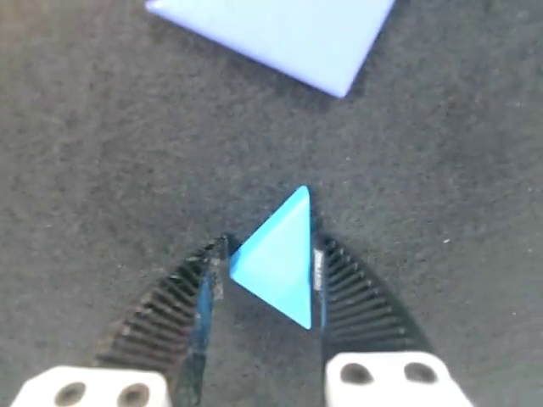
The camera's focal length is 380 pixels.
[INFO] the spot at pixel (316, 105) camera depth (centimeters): 9.8
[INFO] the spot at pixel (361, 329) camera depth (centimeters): 8.8
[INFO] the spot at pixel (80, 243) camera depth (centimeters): 11.7
